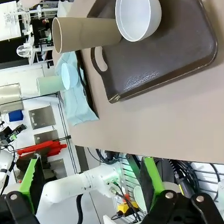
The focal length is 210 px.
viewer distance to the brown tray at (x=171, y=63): 381 millimetres.
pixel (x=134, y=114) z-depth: 551 millimetres.
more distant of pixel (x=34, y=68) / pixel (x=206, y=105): Pixel (x=34, y=68).
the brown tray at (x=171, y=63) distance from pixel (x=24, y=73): 4475 millimetres.
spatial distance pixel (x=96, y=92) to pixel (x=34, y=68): 4117 millimetres.
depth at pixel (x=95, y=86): 737 millimetres.
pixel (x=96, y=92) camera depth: 735 millimetres.
